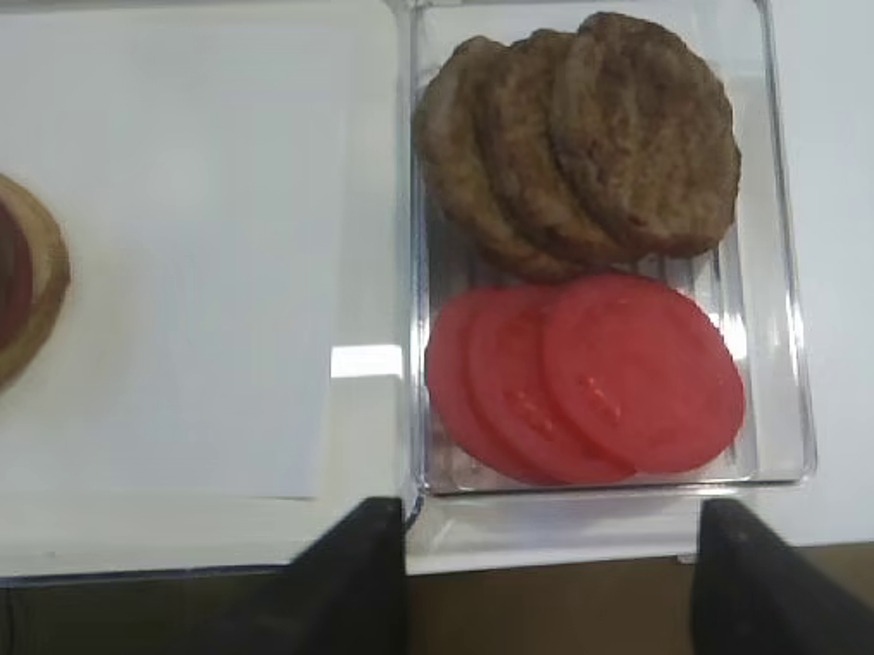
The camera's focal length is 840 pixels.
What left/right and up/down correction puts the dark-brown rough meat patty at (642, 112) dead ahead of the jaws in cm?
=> right: 3.3 centimeters; up: 4.8 centimeters
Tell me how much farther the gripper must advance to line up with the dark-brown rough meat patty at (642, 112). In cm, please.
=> about 21.9 centimeters
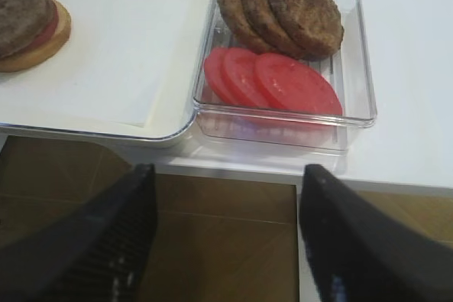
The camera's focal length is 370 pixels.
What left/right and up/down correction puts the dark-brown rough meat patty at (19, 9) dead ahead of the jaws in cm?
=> left: 18.6 centimeters; up: 3.2 centimeters
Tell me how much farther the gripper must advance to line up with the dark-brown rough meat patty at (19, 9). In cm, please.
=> about 24.2 centimeters
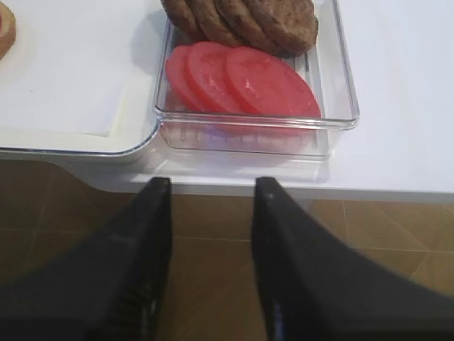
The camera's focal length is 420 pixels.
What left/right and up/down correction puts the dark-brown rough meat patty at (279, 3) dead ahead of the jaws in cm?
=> right: 5.5 centimeters; up: 3.1 centimeters
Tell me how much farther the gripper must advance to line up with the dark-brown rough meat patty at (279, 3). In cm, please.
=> about 25.0 centimeters
